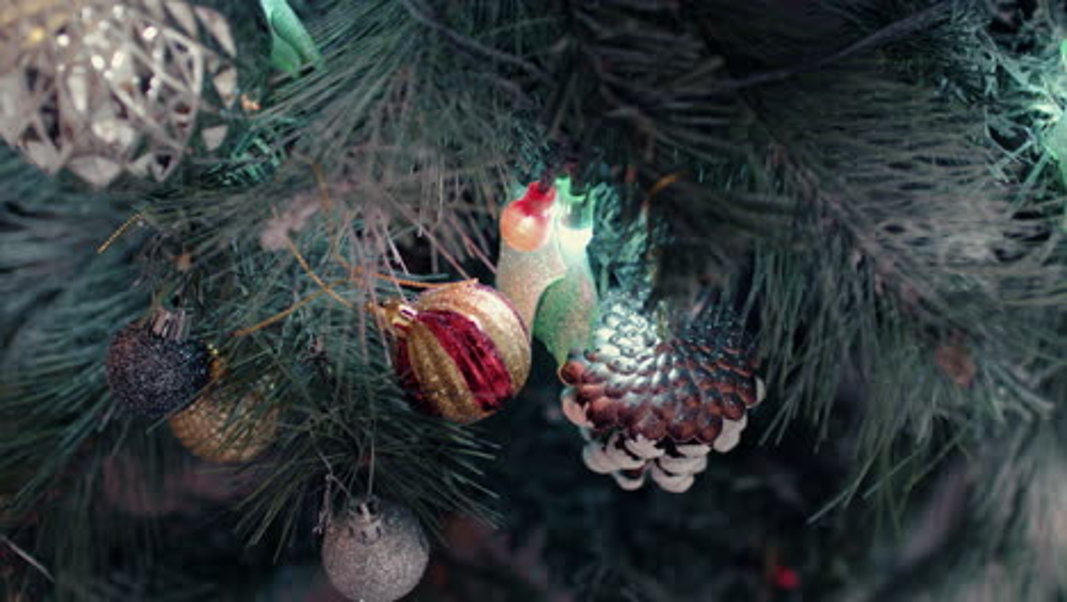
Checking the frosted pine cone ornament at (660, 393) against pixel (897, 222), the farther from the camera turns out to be the frosted pine cone ornament at (660, 393).
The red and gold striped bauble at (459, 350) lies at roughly 563 mm from the camera.
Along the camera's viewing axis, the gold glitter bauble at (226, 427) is 585 mm out.
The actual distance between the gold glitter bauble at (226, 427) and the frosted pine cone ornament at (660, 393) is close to 181 mm.
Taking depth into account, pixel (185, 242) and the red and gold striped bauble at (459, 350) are 115 mm apart.
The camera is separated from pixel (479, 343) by 564 mm.
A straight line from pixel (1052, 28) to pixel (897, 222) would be 139 mm long.
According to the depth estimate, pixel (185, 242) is 529 mm from the camera.
